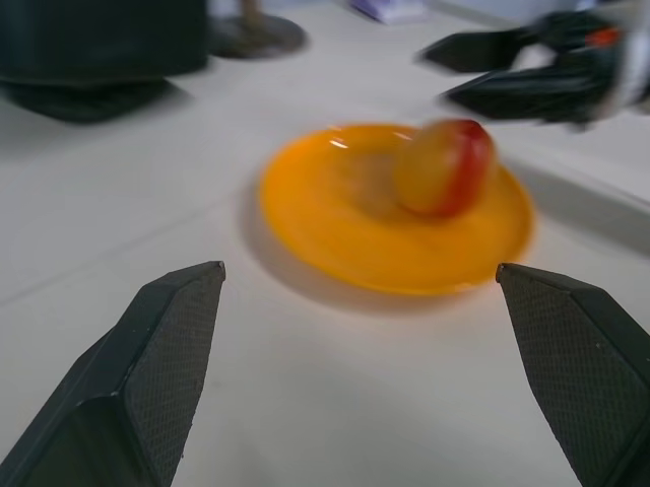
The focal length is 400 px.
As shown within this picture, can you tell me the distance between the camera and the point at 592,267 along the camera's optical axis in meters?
0.269

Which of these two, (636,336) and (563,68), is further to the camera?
(563,68)

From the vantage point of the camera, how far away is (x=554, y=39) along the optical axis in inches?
9.73

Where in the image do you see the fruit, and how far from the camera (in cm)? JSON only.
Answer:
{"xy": [444, 167], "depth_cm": 25.7}

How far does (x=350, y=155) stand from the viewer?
0.345 m

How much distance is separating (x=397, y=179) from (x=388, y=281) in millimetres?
84

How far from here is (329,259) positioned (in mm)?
250

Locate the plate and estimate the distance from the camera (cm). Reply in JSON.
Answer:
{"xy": [336, 212], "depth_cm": 29.0}

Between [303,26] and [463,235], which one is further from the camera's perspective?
[303,26]

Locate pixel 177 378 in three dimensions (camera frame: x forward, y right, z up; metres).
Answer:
(0.072, -0.027, -0.024)

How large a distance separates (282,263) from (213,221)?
0.215 ft

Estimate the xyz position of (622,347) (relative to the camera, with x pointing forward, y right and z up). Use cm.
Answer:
(6.1, 4.6, -1.6)

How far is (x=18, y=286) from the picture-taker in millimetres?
238

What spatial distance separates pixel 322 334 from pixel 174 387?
0.154 m

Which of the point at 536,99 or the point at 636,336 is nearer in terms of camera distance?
the point at 636,336

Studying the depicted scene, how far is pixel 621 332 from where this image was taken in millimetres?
63

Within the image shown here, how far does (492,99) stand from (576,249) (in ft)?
0.432

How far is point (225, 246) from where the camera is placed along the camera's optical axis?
269mm

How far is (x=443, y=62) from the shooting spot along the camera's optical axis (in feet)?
0.924
